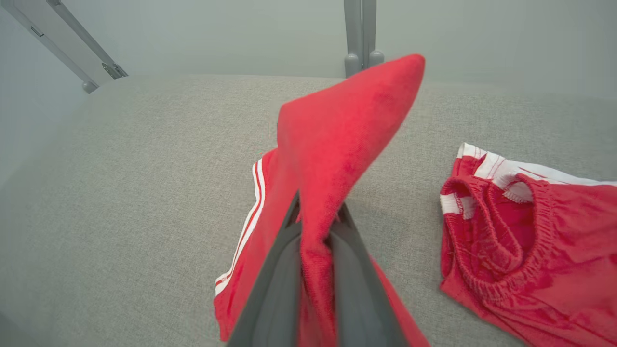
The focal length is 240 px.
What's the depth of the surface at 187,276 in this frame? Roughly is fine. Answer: about 23 cm
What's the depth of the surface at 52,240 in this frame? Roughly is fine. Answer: about 29 cm
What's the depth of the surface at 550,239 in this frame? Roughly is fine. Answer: about 15 cm
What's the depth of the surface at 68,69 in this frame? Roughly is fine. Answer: about 70 cm
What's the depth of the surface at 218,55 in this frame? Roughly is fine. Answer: about 64 cm
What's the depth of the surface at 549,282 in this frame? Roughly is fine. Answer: about 15 cm
